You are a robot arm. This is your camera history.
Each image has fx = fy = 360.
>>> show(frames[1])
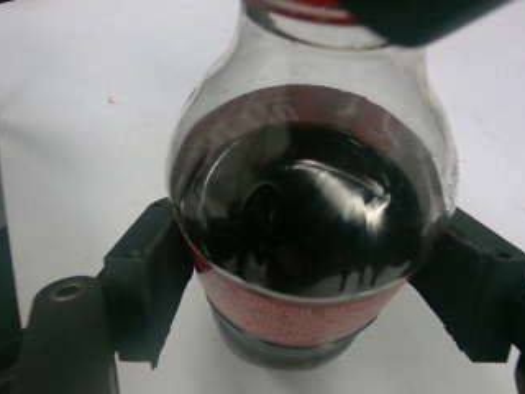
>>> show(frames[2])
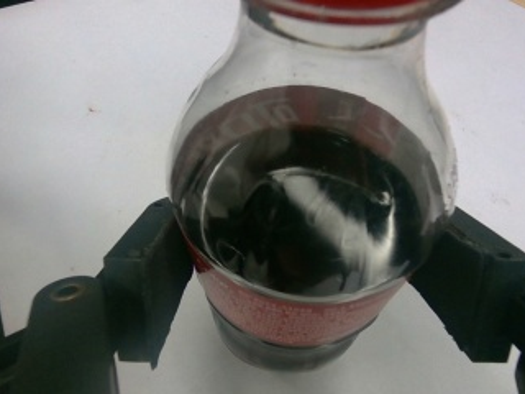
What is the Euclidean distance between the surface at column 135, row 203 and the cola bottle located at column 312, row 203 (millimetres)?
about 177 mm
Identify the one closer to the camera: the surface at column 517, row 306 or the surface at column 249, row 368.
the surface at column 517, row 306
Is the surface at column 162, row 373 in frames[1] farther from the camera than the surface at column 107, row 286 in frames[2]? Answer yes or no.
yes
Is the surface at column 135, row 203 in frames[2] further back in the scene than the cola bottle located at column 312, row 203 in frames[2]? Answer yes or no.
yes
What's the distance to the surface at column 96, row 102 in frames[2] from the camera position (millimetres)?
about 277 mm
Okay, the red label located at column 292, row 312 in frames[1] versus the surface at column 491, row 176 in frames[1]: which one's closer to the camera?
the red label located at column 292, row 312 in frames[1]
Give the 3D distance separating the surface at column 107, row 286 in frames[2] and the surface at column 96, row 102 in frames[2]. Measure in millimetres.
about 248 mm
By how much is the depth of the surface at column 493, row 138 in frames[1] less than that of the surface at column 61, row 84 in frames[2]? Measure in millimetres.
45 mm
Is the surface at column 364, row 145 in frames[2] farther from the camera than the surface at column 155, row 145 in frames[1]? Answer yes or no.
no
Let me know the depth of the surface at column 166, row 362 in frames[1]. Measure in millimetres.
about 171 mm
